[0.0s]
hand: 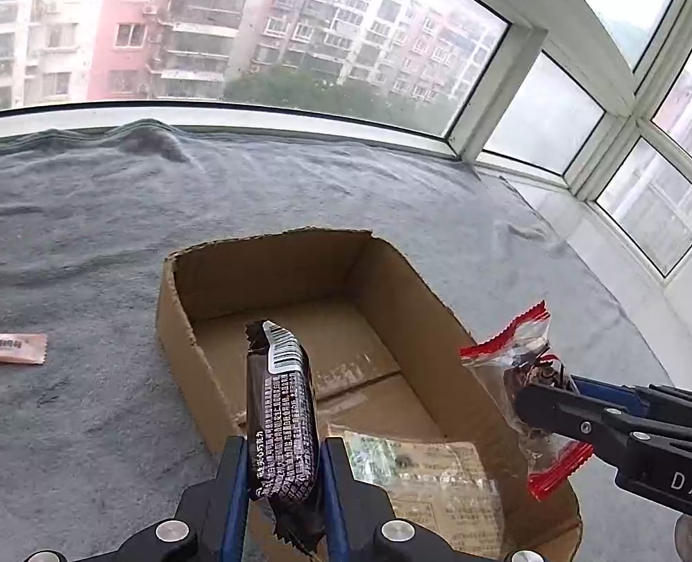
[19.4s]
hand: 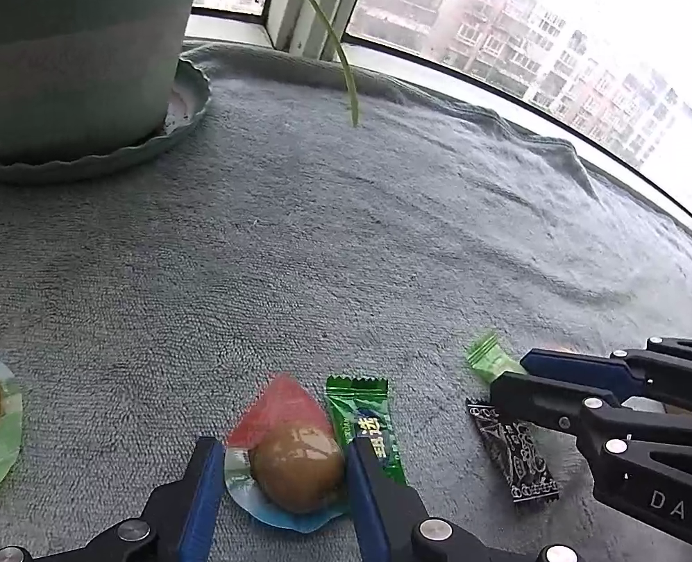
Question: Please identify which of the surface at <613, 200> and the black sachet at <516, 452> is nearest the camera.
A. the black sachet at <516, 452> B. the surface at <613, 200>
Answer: A.

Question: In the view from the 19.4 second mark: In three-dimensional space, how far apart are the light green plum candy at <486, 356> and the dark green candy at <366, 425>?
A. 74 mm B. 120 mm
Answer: A.

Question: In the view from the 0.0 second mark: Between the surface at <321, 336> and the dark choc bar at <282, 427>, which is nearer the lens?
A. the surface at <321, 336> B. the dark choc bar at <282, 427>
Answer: B.

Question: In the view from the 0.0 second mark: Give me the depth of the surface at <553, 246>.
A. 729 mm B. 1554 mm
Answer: A.

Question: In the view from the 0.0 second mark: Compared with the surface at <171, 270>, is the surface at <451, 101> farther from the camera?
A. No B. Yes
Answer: B.

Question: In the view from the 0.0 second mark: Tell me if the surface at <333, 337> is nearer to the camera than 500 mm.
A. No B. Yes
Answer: B.

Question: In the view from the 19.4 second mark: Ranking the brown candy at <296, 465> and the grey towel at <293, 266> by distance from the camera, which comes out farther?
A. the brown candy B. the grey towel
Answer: B.

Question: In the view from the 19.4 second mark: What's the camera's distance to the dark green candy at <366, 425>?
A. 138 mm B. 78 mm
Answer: A.

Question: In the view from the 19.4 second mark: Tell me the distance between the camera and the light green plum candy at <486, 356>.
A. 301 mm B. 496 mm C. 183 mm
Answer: C.

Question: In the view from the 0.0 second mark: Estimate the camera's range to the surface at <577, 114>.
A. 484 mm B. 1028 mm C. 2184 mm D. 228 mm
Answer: B.

